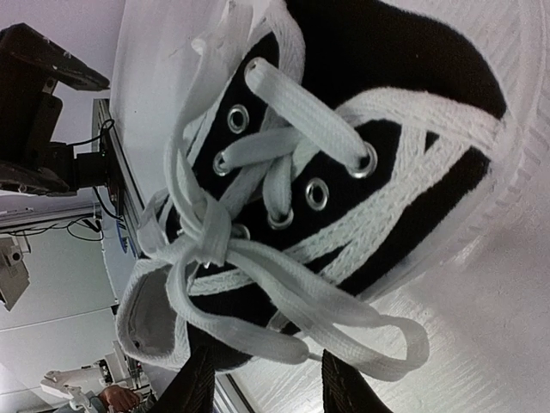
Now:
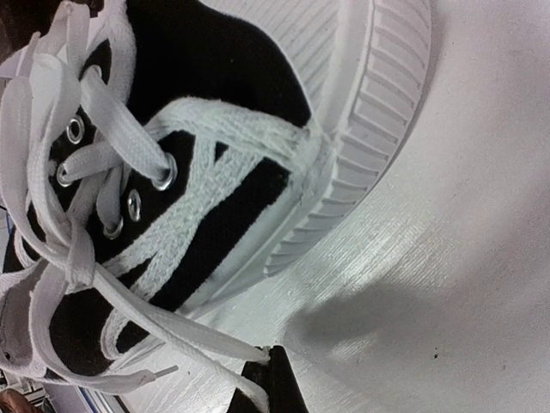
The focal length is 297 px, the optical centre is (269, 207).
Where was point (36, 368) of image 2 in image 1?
[176, 362]
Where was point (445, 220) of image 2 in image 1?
out of view
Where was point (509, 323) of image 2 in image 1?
out of view
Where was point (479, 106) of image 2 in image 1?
out of view
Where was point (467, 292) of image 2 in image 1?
out of view
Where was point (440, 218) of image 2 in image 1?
out of view
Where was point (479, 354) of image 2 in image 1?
out of view
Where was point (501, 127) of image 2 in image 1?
out of view
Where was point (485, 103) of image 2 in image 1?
out of view
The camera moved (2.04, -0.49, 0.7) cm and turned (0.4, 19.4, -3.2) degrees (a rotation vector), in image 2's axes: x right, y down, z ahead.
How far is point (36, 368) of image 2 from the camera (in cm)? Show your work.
Same point in image 1: (176, 362)
Lens distortion: too large to triangulate
Depth ≈ 8.6 cm
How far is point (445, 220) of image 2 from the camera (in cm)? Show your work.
Same point in image 1: out of view, so can't triangulate
Depth ≈ 7.0 cm
